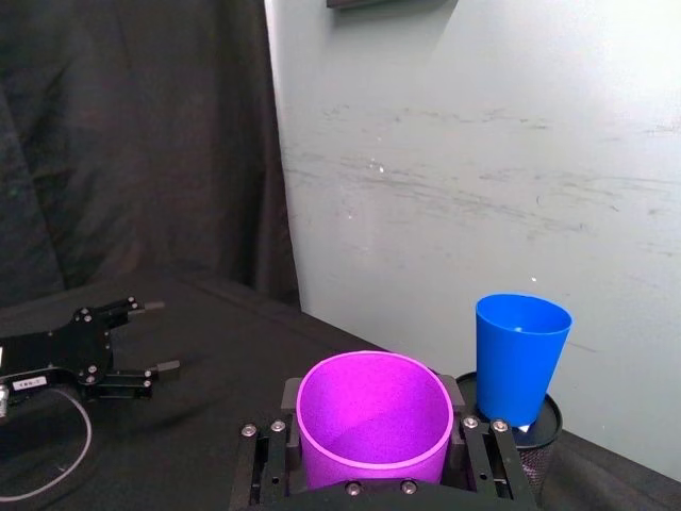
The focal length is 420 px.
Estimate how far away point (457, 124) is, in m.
0.70
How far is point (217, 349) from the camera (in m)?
0.56
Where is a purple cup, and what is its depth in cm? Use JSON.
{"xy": [372, 421], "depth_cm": 16.9}
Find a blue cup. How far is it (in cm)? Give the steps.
Position in the image: (520, 357)
Opposite edges: (476, 345), (553, 374)
Size in pixels = sqrt((553 - 476)^2 + (374 - 345)^2) = 82 px
Real size ≈ 5.4 cm
Distance from the camera = focal length * real size / size in pixels = 420 * 5.4 / 82 = 27.7 cm
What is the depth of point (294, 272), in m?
1.03
